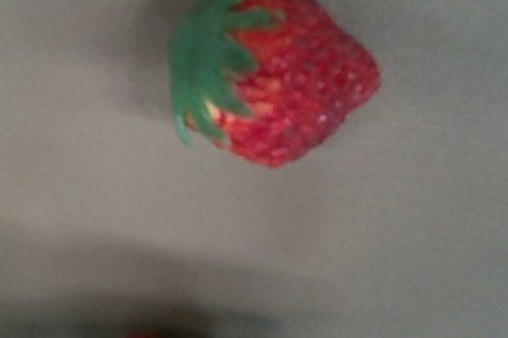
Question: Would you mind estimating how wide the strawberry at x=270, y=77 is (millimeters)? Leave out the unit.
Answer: 30

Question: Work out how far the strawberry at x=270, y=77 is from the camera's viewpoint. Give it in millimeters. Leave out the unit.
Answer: 108

